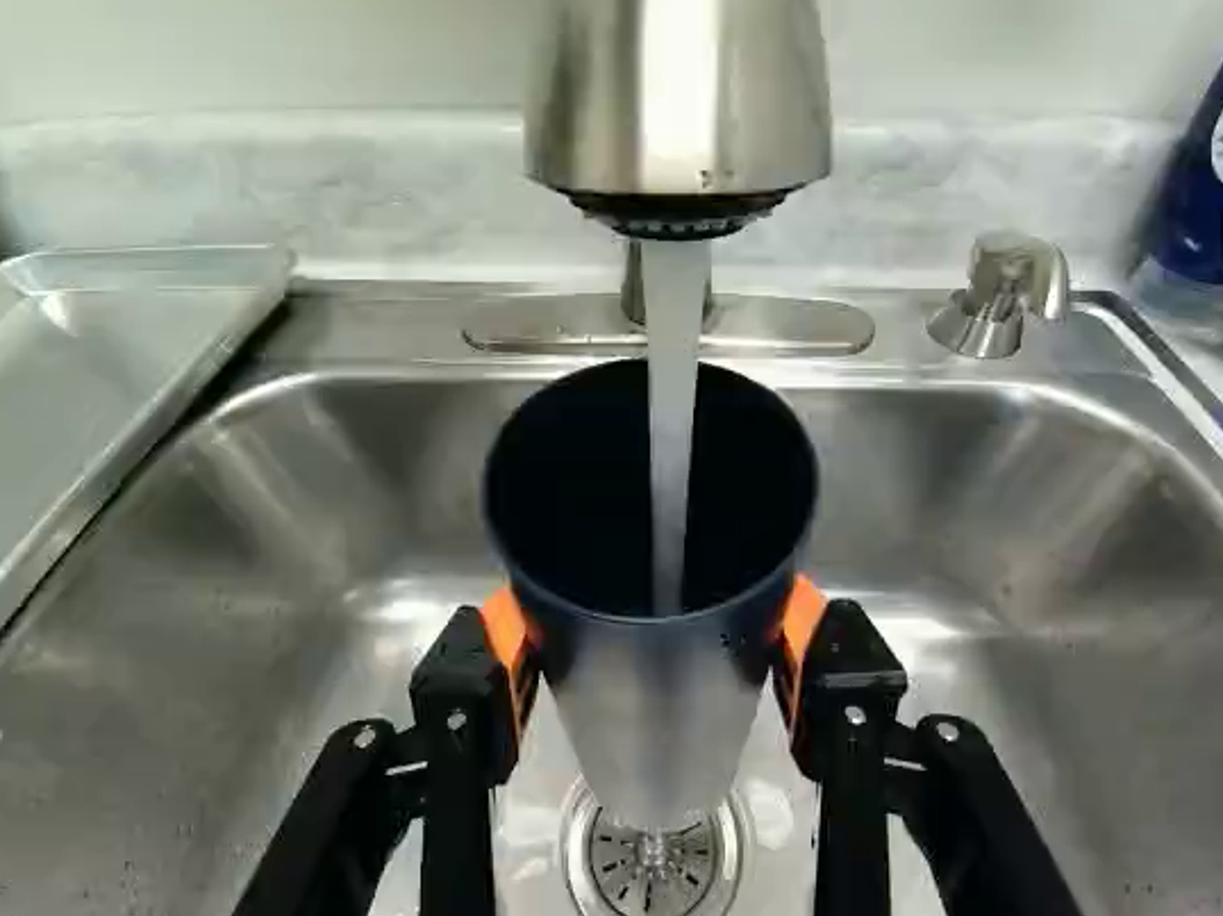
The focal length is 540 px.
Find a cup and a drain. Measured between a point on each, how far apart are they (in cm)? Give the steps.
Cup: at (567, 523), depth ~ 15.1 cm
Drain: at (653, 892), depth ~ 33.6 cm
Difference across the image ~ 24.4 cm
Depth difference = 33.6 - 15.1 = 18.5 cm
Straight-line distance = sqrt(difference across the image**2 + depth difference**2) = sqrt(24.4**2 + 18.5**2) = 30.6 cm
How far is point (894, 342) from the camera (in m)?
0.34
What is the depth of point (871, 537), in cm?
39.0
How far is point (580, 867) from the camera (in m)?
0.34
